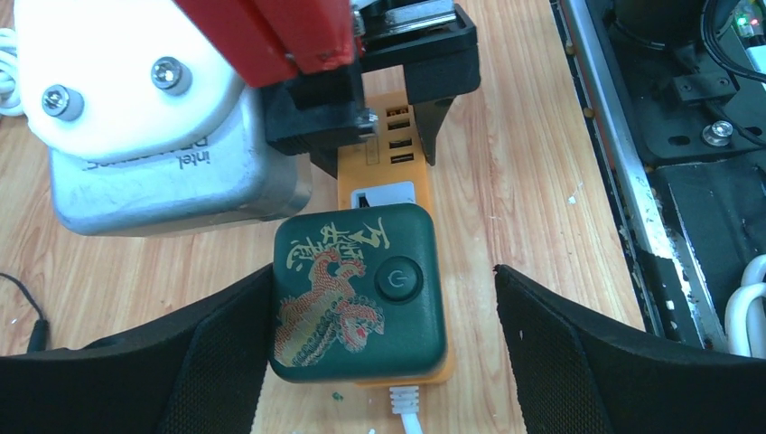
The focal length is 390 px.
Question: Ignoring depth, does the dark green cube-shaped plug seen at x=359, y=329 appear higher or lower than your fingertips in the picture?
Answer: Lower

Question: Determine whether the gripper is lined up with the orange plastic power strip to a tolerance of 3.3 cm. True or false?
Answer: True

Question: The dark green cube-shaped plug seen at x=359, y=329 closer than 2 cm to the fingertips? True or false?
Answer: False

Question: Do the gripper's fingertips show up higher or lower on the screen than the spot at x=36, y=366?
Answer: Higher

